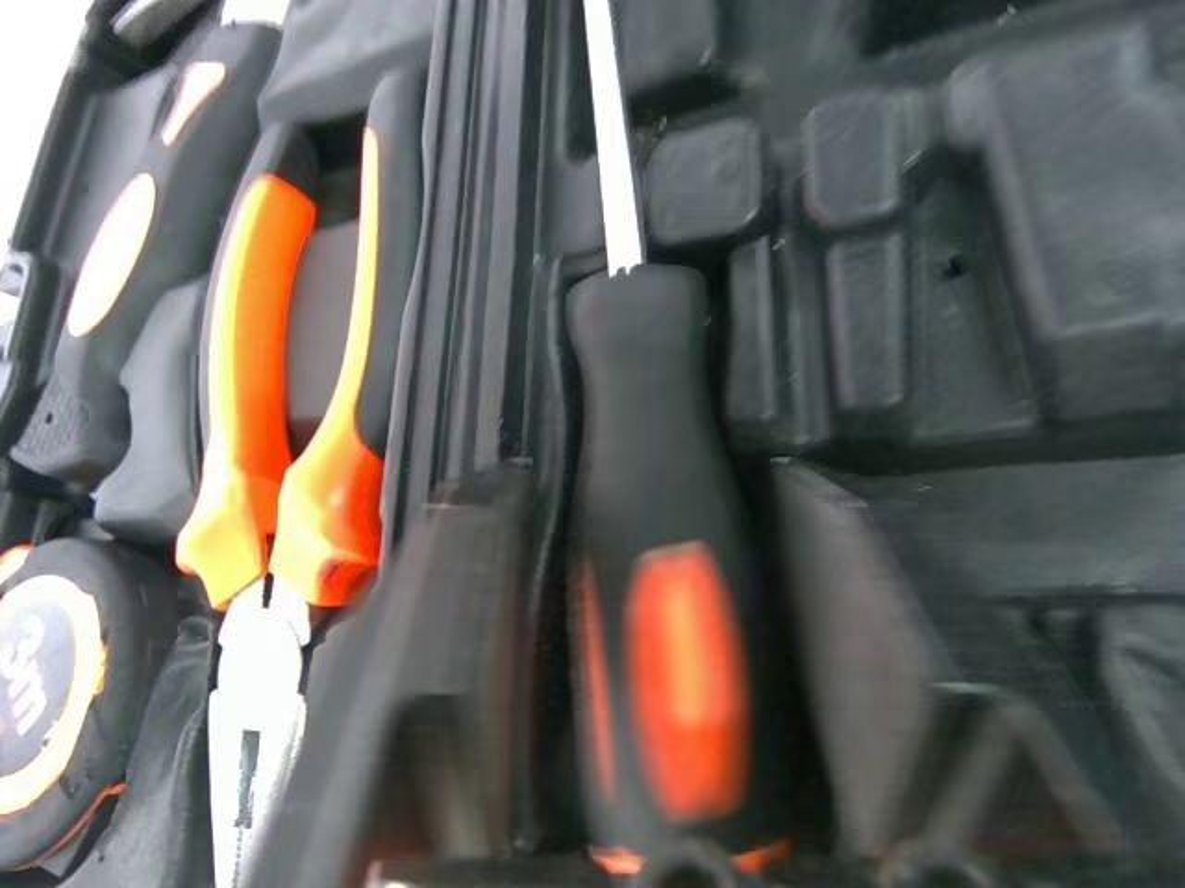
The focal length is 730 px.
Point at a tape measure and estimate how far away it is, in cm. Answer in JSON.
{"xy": [87, 609], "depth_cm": 13.6}
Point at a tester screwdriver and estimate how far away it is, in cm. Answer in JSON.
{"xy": [680, 731], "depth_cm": 7.0}
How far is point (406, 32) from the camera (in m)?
0.139
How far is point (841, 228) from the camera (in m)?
0.097
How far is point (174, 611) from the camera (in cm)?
13.8
